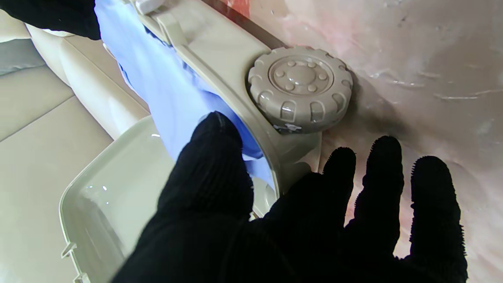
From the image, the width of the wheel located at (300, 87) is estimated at 5.1 cm.
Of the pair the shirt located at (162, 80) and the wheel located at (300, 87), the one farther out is the shirt.
